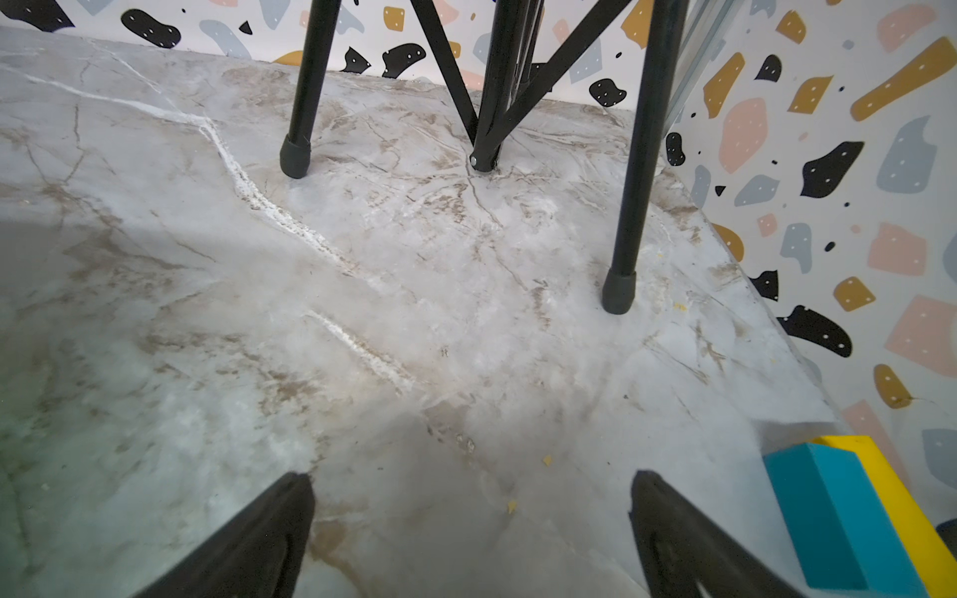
Question: The distance from the gripper fingertips to the small blue-and-yellow block at (849, 517) is what?
Answer: About 16.2 cm

